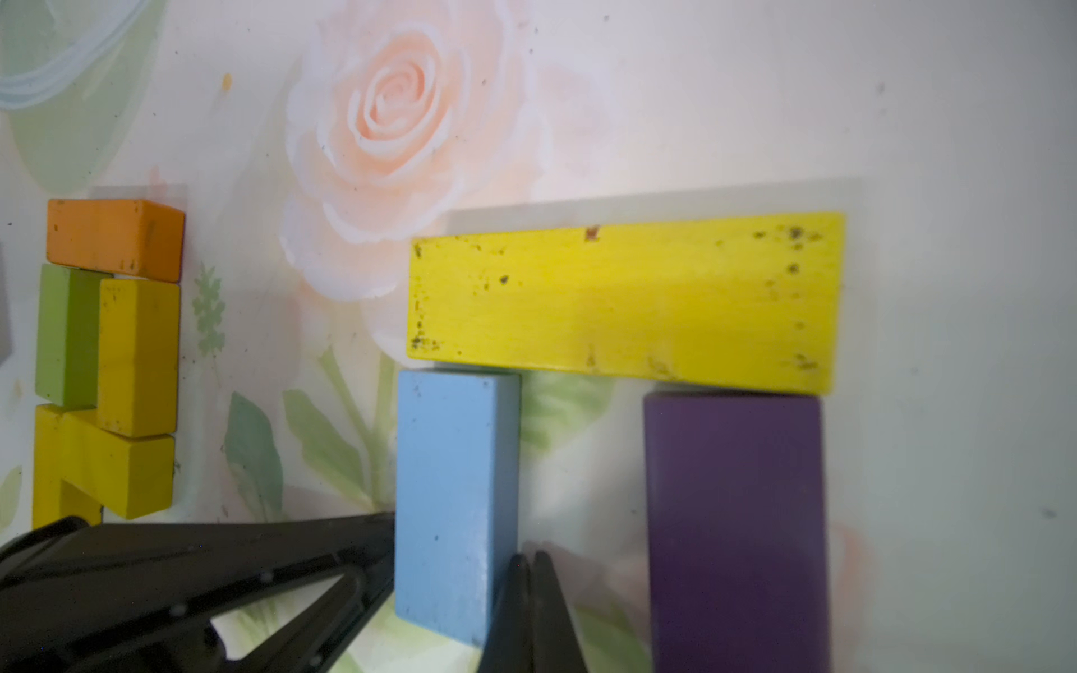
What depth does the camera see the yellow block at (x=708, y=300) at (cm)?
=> 6.9 centimeters.
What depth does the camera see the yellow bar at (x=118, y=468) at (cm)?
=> 15.4 centimeters.
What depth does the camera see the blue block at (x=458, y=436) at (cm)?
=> 9.0 centimeters.
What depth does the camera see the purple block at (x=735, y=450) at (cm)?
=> 6.8 centimeters.
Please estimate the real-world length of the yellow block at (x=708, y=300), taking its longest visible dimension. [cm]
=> 8.8 centimeters.
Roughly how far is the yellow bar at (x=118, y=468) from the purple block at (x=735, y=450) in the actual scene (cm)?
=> 22.5 centimeters.
